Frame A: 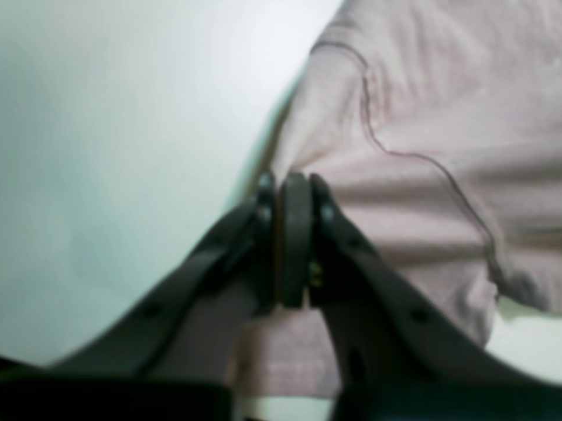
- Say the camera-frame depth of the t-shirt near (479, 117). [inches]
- 6.6 inches.
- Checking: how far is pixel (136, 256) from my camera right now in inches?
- 5.4 inches.
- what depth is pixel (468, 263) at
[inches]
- 6.5 inches.
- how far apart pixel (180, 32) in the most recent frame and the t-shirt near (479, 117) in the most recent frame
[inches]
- 6.0 inches.
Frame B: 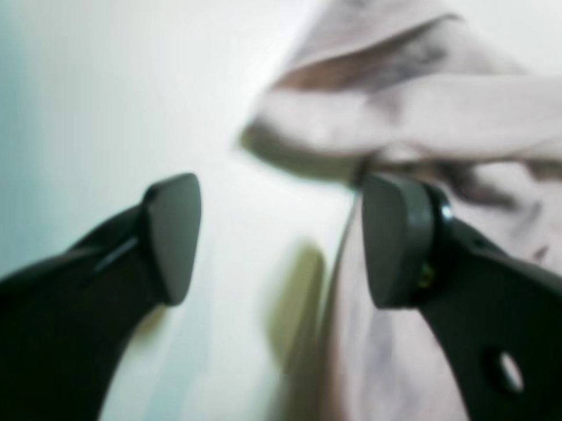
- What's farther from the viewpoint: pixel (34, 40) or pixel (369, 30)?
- Pixel (369, 30).
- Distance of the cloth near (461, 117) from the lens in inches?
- 6.4 inches.
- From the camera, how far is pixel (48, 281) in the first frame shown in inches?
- 5.2 inches.
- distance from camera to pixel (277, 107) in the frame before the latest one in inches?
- 5.6 inches.
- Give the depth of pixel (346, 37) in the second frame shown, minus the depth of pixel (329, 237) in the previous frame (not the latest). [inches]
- 2.7 inches.
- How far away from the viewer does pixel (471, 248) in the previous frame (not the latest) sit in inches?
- 6.4 inches.
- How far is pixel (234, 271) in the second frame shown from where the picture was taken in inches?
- 5.5 inches.
